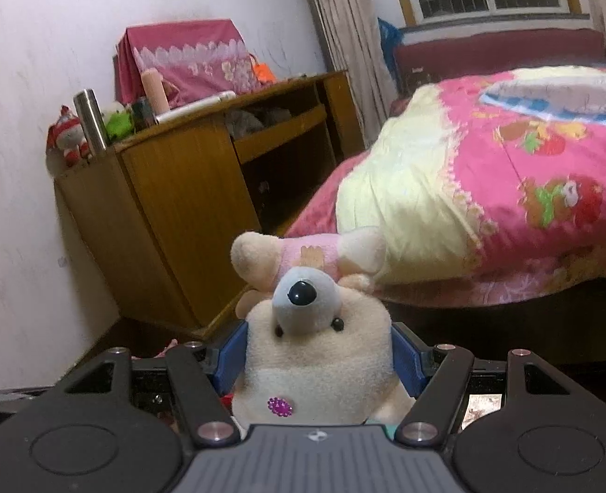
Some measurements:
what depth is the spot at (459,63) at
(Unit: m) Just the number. 2.061
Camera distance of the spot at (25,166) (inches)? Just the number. 30.7
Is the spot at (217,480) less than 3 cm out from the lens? no
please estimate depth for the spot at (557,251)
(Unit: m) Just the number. 0.322
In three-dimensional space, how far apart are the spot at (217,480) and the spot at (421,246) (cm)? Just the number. 38.3
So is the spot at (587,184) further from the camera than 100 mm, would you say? yes
